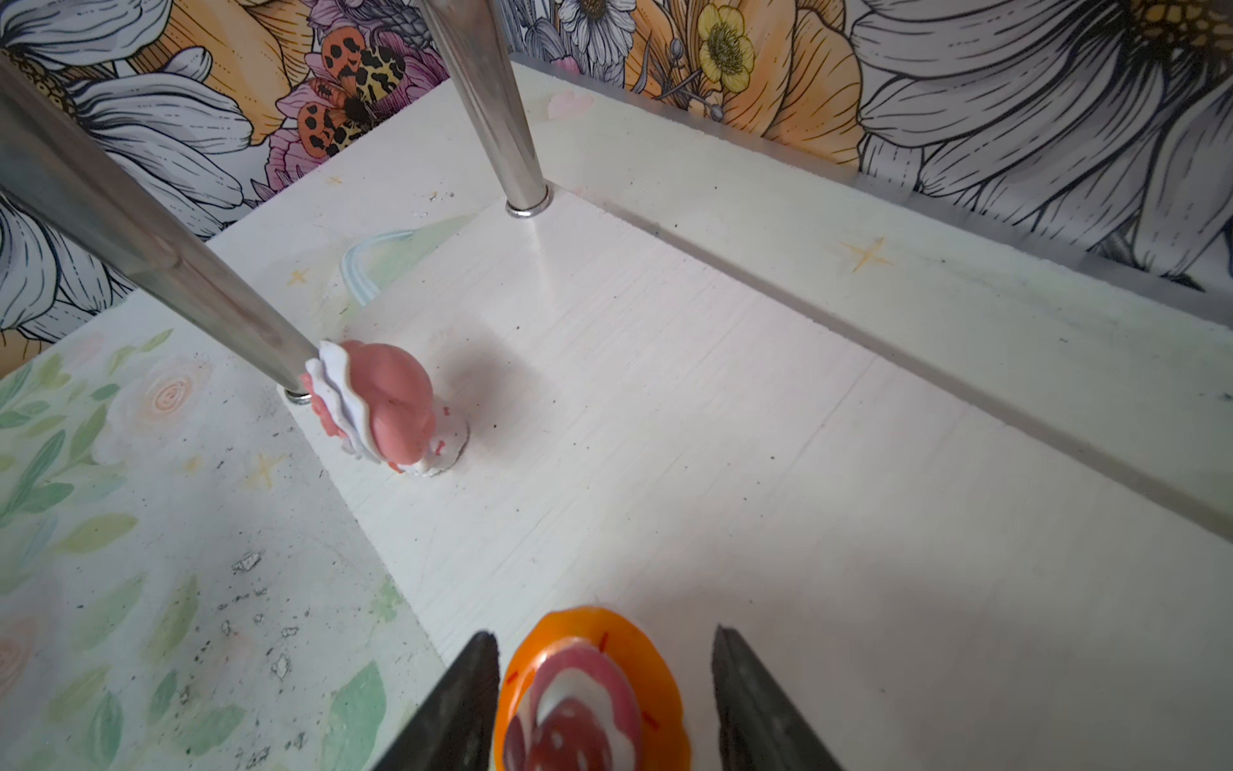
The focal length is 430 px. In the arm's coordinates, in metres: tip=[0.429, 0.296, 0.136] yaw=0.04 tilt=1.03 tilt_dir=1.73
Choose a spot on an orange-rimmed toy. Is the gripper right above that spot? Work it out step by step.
Orange-rimmed toy: pixel (586, 688)
Going straight down, the gripper lands at: (606, 657)
Gap right in the image ≈ -0.004 m
Gap up in the image ≈ -0.006 m
Image right, in the arm's axes = (cos(yaw), sin(yaw)) = (cos(0.04), sin(0.04)) = (0.999, 0.040)
Image up, in the arm's axes = (-sin(yaw), cos(yaw)) = (-0.040, 0.999)
Move = gap right × image right + gap up × image up = -0.004 × (0.999, 0.040) + (-0.006) × (-0.040, 0.999) = (-0.004, -0.006) m
Goal = tip + move = (0.429, 0.296) + (-0.004, -0.006) = (0.425, 0.290) m
Length of the move = √((-0.004)² + (-0.006)²) = 0.007 m
Lined up (within 0.02 m)? 0.007 < 0.02, so yes
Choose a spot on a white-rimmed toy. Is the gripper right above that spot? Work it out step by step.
White-rimmed toy: pixel (381, 407)
Going straight down, the gripper lands at: (606, 657)
Gap right in the image ≈ -0.078 m
Gap up in the image ≈ 0.073 m
Image right, in the arm's axes = (cos(yaw), sin(yaw)) = (cos(0.04), sin(0.04)) = (0.999, 0.040)
Image up, in the arm's axes = (-sin(yaw), cos(yaw)) = (-0.040, 0.999)
Move = gap right × image right + gap up × image up = -0.078 × (0.999, 0.040) + 0.073 × (-0.040, 0.999) = (-0.081, 0.070) m
Goal = tip + move = (0.429, 0.296) + (-0.081, 0.070) = (0.348, 0.366) m
Length of the move = √((-0.081)² + 0.070²) = 0.107 m
Lined up (within 0.02 m)? 0.107 ≥ 0.02, so no
